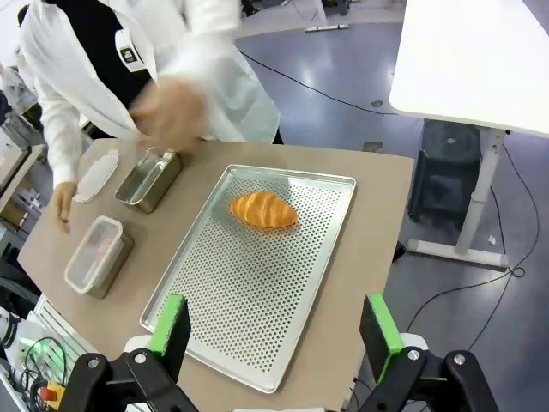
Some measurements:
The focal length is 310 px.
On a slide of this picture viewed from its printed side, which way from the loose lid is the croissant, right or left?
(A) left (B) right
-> (B) right
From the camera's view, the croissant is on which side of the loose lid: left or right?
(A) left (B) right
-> (B) right
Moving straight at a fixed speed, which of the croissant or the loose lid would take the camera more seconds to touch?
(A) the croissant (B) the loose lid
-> (B) the loose lid
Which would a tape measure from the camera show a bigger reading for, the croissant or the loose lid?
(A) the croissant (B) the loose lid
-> (B) the loose lid
